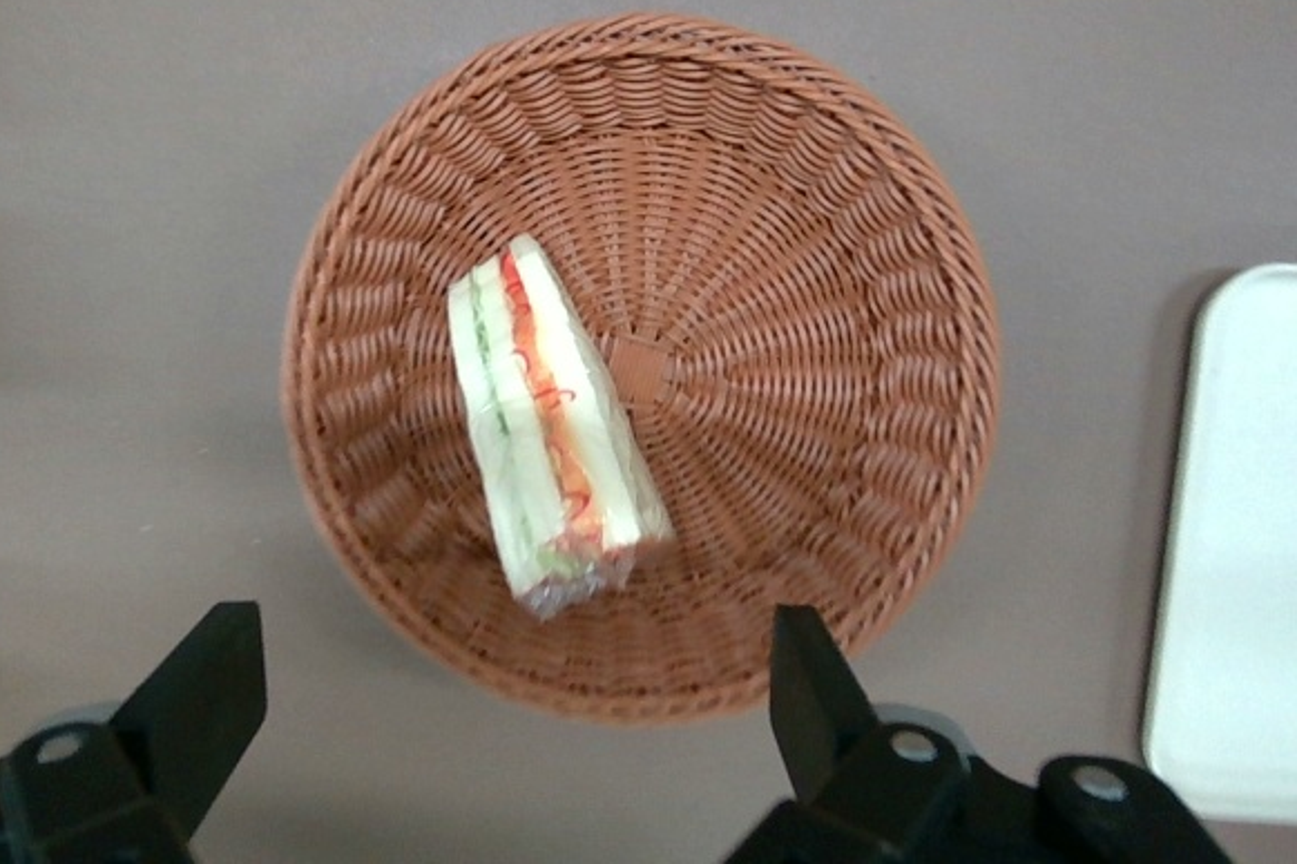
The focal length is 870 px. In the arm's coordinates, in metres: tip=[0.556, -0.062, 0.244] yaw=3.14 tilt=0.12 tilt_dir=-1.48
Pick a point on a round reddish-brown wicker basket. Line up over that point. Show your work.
Round reddish-brown wicker basket: pixel (806, 195)
Going straight down, the gripper lands at: (556, 471)
Error right in the picture ≈ 0.110 m
Error up in the picture ≈ 0.105 m
Picture right, in the arm's axes = (cos(yaw), sin(yaw)) = (cos(3.14), sin(3.14)) = (-1.000, 0.002)
Picture up, in the arm's axes = (-sin(yaw), cos(yaw)) = (-0.002, -1.000)
Move = error right * picture right + error up * picture up = 0.110 * (-1.000, 0.002) + 0.105 * (-0.002, -1.000) = (-0.110, -0.105) m
New position = tip + move = (0.556, -0.062) + (-0.110, -0.105) = (0.446, -0.167) m
Length of the move = sqrt((-0.110)^2 + (-0.105)^2) = 0.152 m
Lined up to begin with (within 0.02 m)? 0.152 >= 0.02, so no
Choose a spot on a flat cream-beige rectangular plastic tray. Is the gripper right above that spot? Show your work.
Flat cream-beige rectangular plastic tray: pixel (1231, 541)
Going straight down, the gripper lands at: (556, 471)
Error right in the picture ≈ 0.317 m
Error up in the picture ≈ -0.059 m
Picture right, in the arm's axes = (cos(yaw), sin(yaw)) = (cos(3.14), sin(3.14)) = (-1.000, 0.002)
Picture up, in the arm's axes = (-sin(yaw), cos(yaw)) = (-0.002, -1.000)
Move = error right * picture right + error up * picture up = 0.317 * (-1.000, 0.002) + (-0.059) * (-0.002, -1.000) = (-0.317, 0.060) m
New position = tip + move = (0.556, -0.062) + (-0.317, 0.060) = (0.239, -0.002) m
Length of the move = sqrt((-0.317)^2 + 0.060^2) = 0.323 m
Lined up (within 0.02 m)? 0.323 >= 0.02, so no
